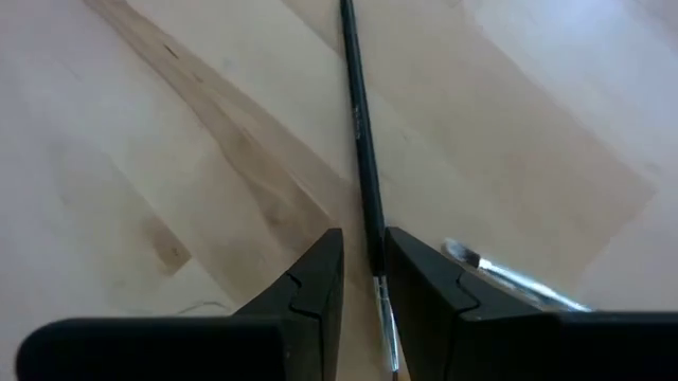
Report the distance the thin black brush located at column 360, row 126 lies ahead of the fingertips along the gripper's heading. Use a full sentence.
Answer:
The forward distance from the fingertips along the gripper's axis to the thin black brush located at column 360, row 126 is 0.028 m.
